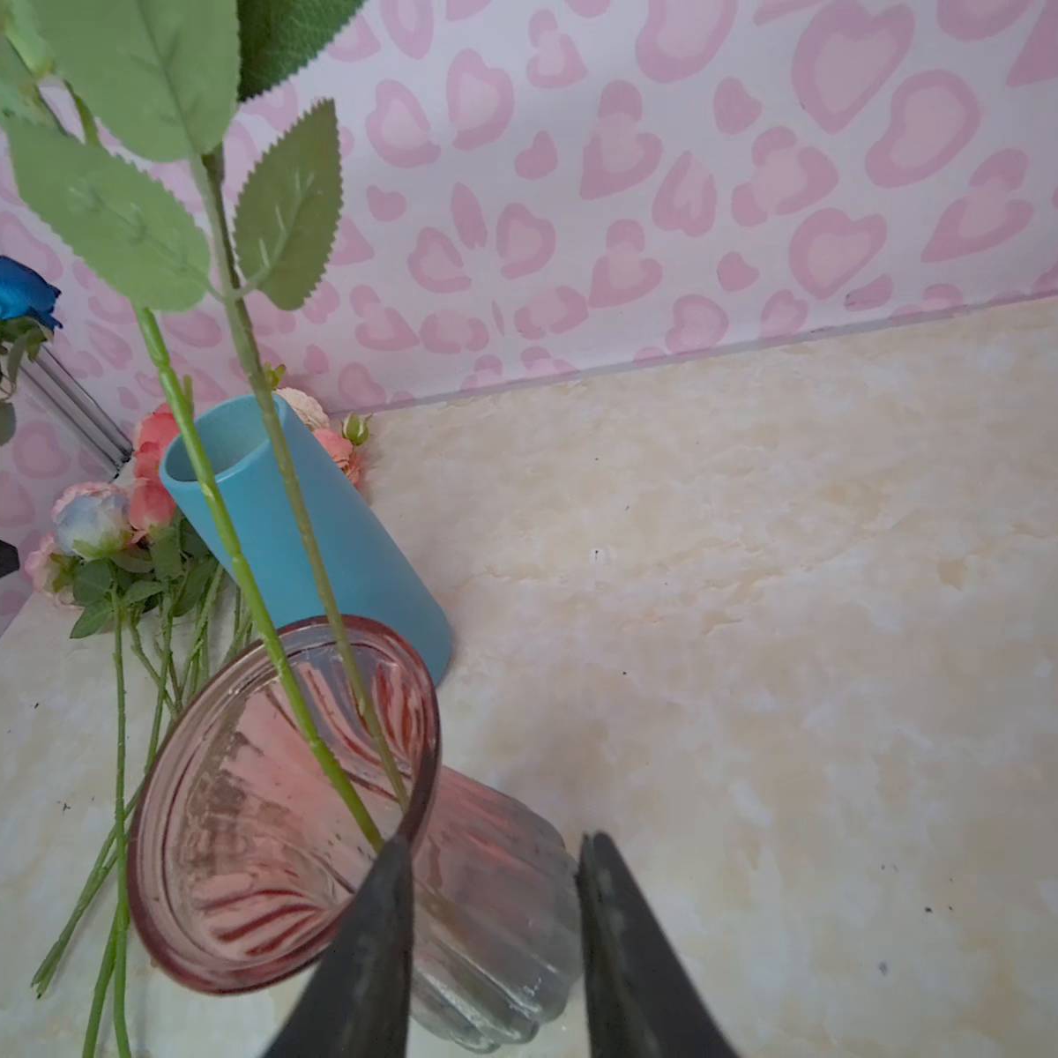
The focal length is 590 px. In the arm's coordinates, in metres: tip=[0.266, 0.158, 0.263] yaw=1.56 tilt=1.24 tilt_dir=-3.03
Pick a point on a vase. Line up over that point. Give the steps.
Vase: at (284, 824)
Going straight down, the gripper lands at: (666, 1034)
Offset right in the image ~ -0.099 m
Offset up in the image ~ 0.042 m
Image right, in the arm's axes = (cos(yaw), sin(yaw)) = (cos(1.56), sin(1.56)) = (0.011, 1.000)
Image up, in the arm's axes = (-sin(yaw), cos(yaw)) = (-1.000, 0.011)
Move = offset right * image right + offset up * image up = -0.099 * (0.011, 1.000) + 0.042 * (-1.000, 0.011) = (-0.043, -0.099) m
New position = tip + move = (0.266, 0.158) + (-0.043, -0.099) = (0.223, 0.059) m
Length of the move = sqrt((-0.043)**2 + (-0.099)**2) = 0.108 m
Lined up before moving (within 0.02 m)? 0.108 >= 0.02, so no
